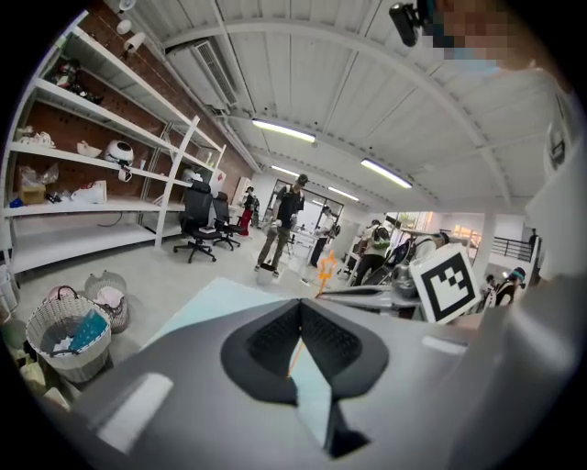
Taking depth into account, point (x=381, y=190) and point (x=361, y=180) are 2.4 feet apart.
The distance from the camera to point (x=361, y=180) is 12.3 feet.
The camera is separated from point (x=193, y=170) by 7.6 feet.
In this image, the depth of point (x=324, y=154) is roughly 10.5 feet.
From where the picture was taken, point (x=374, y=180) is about 11.2 feet away.
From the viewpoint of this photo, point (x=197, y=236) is 5.3 feet away.
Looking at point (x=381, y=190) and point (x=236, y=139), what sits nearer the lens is point (x=236, y=139).
